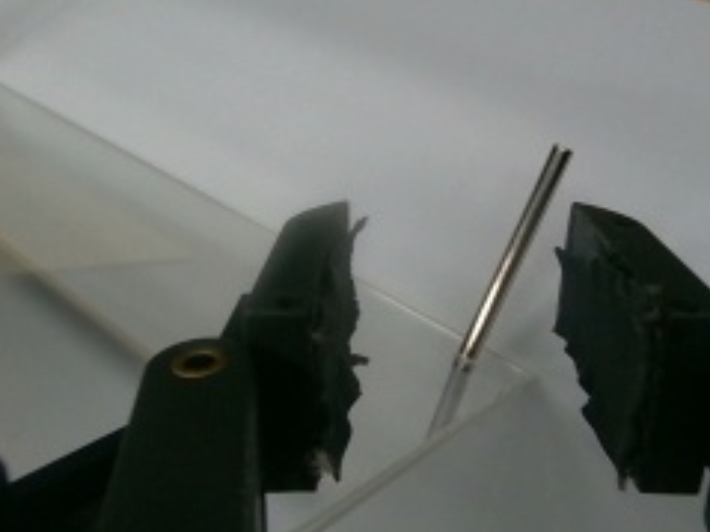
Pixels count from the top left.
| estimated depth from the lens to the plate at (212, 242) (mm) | 245 |
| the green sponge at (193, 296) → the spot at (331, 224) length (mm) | No green sponge visible. |
